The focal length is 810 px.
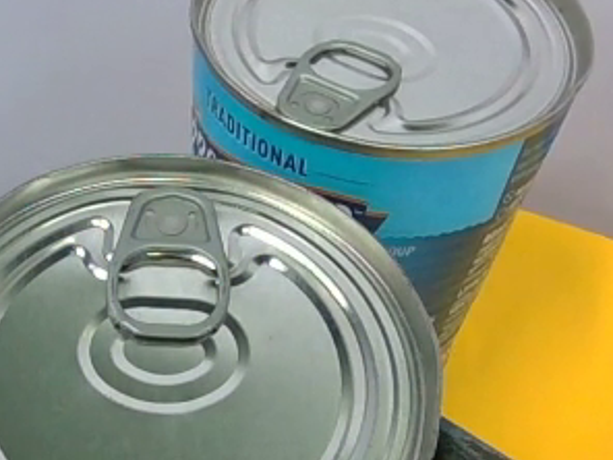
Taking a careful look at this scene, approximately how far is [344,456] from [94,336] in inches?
1.57

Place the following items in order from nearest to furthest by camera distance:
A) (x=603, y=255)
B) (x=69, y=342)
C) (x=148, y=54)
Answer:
(x=69, y=342) → (x=603, y=255) → (x=148, y=54)

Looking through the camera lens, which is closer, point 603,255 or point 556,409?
point 556,409

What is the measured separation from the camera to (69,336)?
0.114 meters

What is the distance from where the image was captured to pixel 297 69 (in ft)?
0.577

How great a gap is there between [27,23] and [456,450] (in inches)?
18.42

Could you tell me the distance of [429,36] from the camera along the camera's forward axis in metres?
0.189

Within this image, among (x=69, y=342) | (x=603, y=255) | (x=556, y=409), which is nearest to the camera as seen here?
(x=69, y=342)

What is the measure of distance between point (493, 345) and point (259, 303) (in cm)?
16.4

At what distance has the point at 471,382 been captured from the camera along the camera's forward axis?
10.20 inches

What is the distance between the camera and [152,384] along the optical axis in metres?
0.112

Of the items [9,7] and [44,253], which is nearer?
[44,253]

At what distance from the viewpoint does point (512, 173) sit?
17.6 centimetres

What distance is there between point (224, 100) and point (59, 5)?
0.362 metres

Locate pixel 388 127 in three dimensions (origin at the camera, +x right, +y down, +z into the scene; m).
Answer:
(0.016, -0.020, 0.170)

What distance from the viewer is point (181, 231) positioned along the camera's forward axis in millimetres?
124

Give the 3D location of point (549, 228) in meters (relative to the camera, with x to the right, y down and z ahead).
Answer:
(0.085, 0.001, 0.307)

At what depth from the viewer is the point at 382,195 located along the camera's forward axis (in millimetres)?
169

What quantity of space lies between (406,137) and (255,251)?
0.051m

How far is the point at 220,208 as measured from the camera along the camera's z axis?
0.432ft

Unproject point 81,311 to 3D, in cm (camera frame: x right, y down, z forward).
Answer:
(-3.3, 1.2, 11.7)

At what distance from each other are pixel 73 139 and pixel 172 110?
0.331 ft

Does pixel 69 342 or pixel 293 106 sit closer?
pixel 69 342
